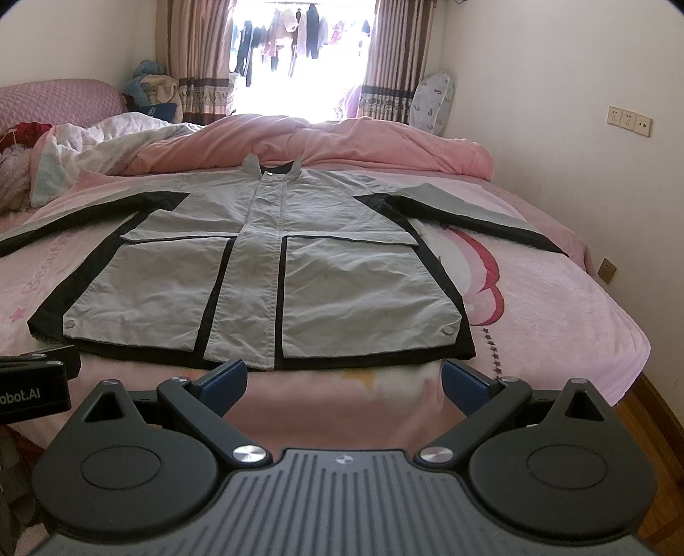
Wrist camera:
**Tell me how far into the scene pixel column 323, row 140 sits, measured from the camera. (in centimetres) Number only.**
104.9

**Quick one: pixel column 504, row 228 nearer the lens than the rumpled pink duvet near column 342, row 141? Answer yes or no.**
yes

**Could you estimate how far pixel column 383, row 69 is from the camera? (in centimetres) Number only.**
226.6

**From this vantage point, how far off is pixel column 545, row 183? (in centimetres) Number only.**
137.1

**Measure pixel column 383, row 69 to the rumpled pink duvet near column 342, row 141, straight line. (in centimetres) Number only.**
185.1

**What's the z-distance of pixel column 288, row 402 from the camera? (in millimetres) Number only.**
239

